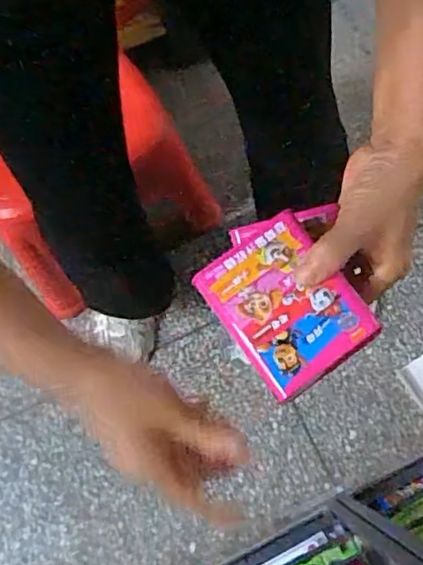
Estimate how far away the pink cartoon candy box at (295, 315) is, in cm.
37.6
